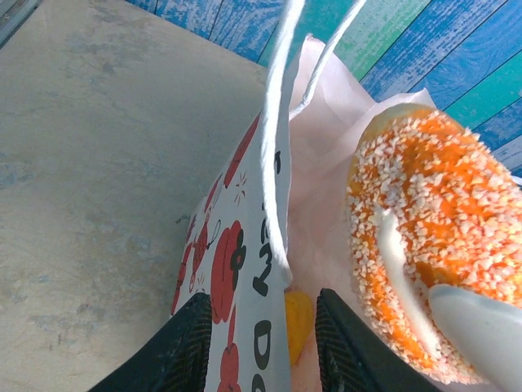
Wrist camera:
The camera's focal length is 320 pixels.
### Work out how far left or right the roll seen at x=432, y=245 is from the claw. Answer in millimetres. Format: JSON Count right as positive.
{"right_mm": 50}

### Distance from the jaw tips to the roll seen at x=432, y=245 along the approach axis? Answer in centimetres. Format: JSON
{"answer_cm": 0.7}

